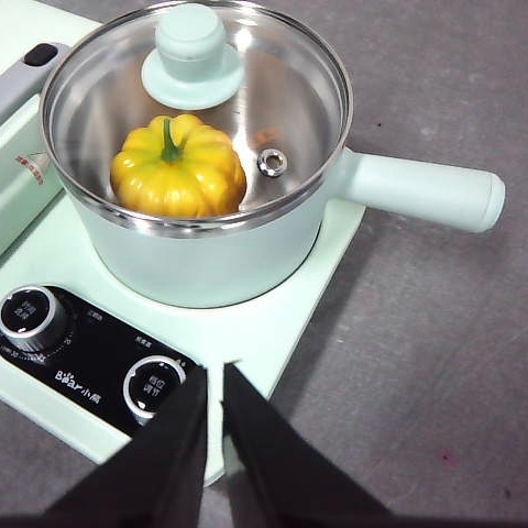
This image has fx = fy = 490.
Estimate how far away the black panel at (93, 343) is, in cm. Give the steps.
True size ≈ 5.1 cm
Endpoints: (64, 395), (111, 314)
Apparent size = √((111 - 64)² + (395 - 314)²) = 94 px
Depth = focal length · true size / apparent size = 490 · 5.1 / 94 = 26.6 cm
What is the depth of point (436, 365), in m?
0.33
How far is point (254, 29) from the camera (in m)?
0.27
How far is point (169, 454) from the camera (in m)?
0.08
